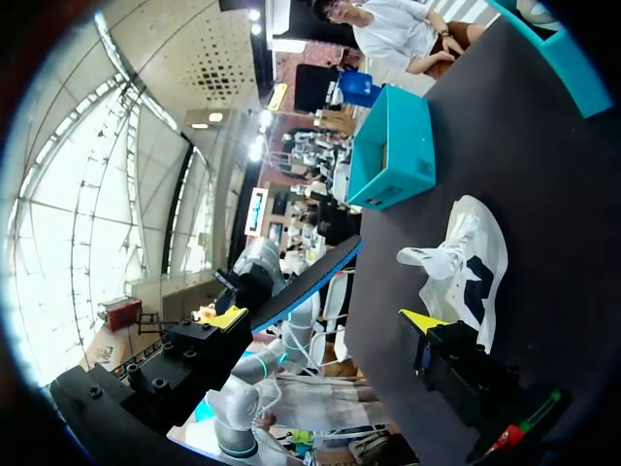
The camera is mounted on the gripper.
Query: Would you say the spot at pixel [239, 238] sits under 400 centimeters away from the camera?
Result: nope
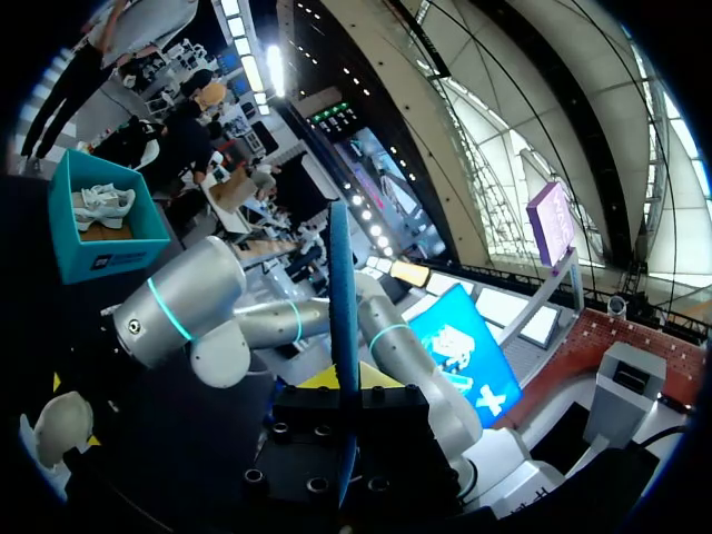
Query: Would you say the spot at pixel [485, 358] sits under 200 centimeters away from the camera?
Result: yep
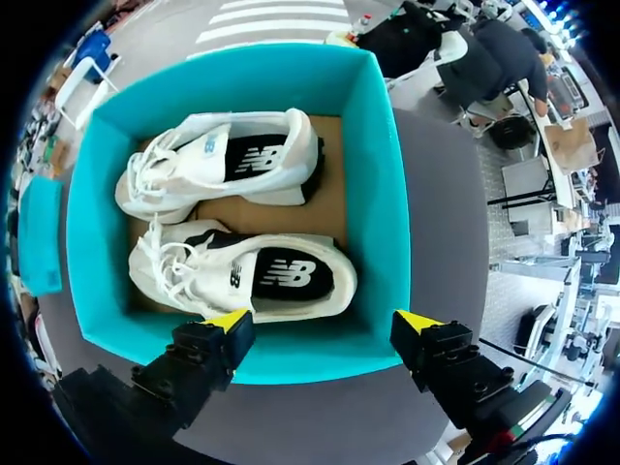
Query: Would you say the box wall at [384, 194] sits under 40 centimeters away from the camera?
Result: yep
